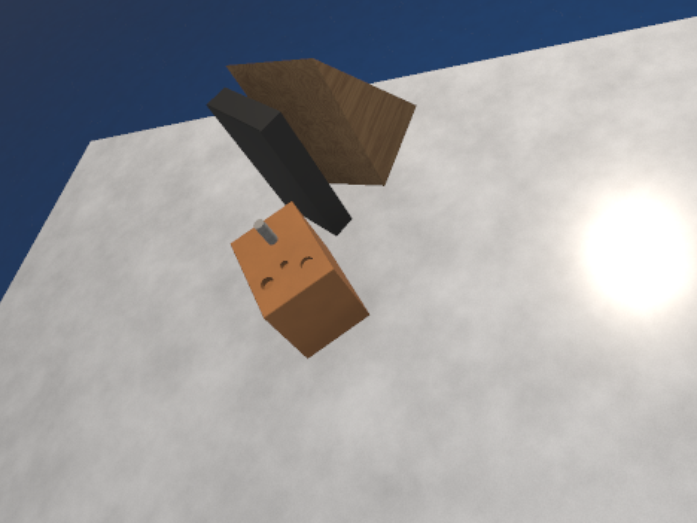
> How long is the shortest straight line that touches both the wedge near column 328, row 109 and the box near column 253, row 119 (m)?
0.01
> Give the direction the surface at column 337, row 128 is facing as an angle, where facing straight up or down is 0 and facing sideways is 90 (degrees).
90
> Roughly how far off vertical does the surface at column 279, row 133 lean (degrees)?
0
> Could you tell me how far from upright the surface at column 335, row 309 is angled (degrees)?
0
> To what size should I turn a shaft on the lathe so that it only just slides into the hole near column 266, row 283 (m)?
0.01
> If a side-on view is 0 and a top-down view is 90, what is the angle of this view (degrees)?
49
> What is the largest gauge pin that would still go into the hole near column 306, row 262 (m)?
0.01
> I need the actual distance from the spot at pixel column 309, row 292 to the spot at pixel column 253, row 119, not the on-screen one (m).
0.13
